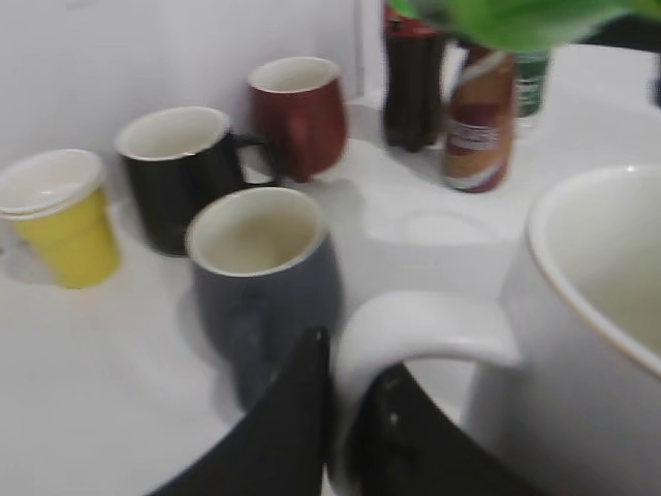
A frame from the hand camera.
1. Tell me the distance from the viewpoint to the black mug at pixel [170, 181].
The depth is 362 mm.
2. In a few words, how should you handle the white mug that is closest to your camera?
Grip the handle gently, keep it upright
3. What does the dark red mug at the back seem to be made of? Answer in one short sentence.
It seems to be made of glazed ceramic.
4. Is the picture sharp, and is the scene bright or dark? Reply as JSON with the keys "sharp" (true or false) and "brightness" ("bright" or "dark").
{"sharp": false, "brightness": "bright"}
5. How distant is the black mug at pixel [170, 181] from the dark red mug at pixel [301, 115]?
128 mm or so.
